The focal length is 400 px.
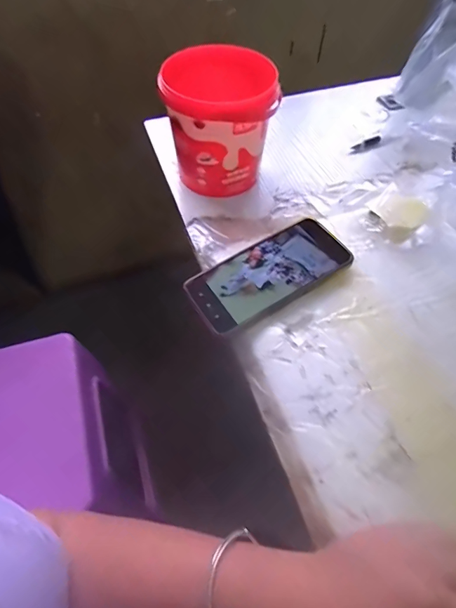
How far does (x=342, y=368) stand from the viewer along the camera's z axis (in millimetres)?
347

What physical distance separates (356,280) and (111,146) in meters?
0.86

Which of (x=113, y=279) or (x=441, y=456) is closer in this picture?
(x=441, y=456)

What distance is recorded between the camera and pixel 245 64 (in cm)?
51.5

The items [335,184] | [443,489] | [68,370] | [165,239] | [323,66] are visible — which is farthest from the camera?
[165,239]

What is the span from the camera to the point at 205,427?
2.936 feet

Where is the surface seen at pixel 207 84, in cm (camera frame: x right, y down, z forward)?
(-2.6, -27.9, 50.9)

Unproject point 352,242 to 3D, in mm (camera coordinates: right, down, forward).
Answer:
(136, -67, 435)

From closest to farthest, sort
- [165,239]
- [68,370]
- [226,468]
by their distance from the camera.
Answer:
[68,370], [226,468], [165,239]

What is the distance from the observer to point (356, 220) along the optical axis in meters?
0.45

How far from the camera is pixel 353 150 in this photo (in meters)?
0.57

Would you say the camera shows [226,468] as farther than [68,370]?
Yes

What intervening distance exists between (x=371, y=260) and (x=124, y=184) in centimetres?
89.5

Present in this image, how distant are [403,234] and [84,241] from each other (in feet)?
3.22

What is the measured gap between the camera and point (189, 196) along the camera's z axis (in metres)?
0.52

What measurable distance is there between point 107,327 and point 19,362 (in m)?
0.69

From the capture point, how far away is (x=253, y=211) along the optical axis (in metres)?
0.50

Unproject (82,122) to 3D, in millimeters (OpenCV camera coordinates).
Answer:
(-345, -430, 947)

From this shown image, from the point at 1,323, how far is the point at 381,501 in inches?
42.73

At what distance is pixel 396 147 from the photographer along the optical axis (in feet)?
1.88

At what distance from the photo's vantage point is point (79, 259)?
1.20m

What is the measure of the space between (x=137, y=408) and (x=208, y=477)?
0.22 metres

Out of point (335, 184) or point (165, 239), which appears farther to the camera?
point (165, 239)
